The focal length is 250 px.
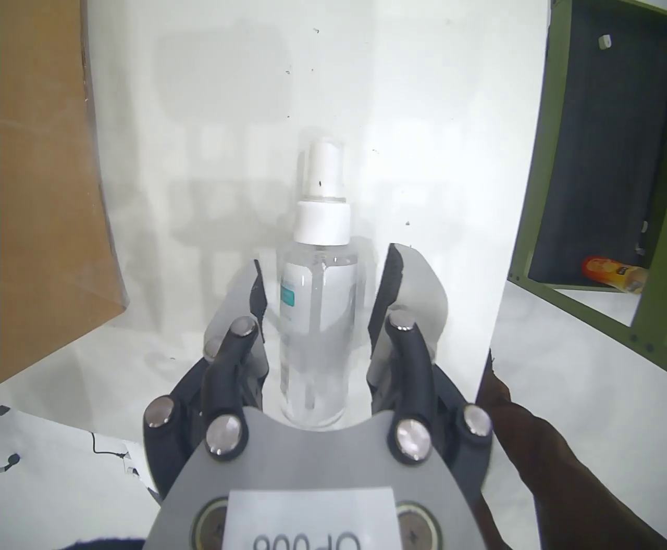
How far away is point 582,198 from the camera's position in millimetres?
538

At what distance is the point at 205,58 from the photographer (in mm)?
123

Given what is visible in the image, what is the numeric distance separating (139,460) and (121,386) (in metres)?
0.69

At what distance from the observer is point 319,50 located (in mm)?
116

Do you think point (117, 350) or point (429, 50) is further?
point (117, 350)

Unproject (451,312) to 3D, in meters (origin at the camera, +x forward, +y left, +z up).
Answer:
(0.144, -0.075, -0.028)

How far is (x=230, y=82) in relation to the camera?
4.91 inches

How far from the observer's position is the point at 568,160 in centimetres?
51.8

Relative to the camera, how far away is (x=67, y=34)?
0.12 m

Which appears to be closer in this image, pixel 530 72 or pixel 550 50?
pixel 530 72

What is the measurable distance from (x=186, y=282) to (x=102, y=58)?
0.14 m

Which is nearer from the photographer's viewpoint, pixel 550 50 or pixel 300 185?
pixel 300 185

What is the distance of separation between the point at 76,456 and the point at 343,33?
2028 mm

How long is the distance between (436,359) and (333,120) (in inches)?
5.92

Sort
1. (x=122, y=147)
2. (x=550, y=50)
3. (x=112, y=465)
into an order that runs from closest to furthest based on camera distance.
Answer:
(x=122, y=147)
(x=550, y=50)
(x=112, y=465)

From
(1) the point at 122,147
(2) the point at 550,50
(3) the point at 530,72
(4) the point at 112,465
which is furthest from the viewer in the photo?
(4) the point at 112,465

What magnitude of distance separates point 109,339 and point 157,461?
172 mm

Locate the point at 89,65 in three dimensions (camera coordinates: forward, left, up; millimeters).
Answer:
(130, 134, 115)

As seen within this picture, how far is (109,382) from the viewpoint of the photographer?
19.5 centimetres

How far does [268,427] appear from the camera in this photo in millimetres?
60

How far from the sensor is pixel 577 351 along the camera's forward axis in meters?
0.78

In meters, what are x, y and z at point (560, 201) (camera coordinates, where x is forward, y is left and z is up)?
(0.543, -0.559, 0.148)

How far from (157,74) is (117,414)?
259mm
